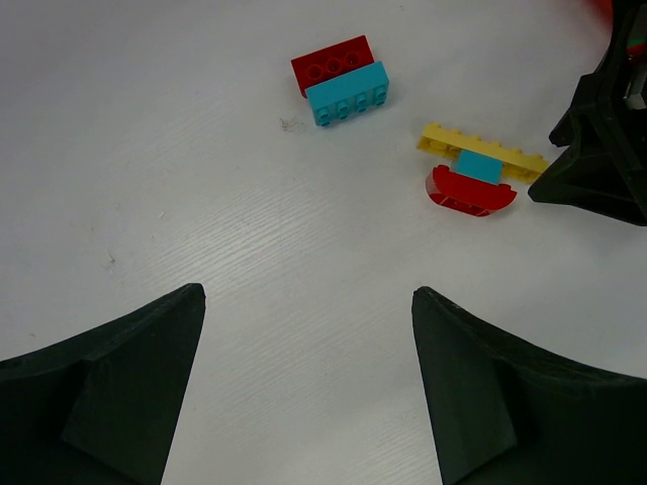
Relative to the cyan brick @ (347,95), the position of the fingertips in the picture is lower.
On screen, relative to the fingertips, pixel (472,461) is lower.
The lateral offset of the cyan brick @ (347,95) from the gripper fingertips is 2.6 centimeters to the right.
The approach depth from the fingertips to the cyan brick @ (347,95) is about 20.2 centimeters.
